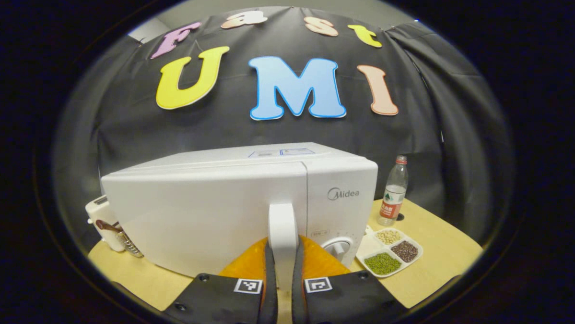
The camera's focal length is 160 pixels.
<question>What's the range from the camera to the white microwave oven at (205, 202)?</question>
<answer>Approximately 12.4 cm.</answer>
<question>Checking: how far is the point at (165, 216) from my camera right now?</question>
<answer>Approximately 12.2 cm.</answer>
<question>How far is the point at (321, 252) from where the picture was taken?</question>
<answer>Approximately 10.2 cm.</answer>
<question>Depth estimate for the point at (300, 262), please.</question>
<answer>Approximately 8.9 cm.</answer>
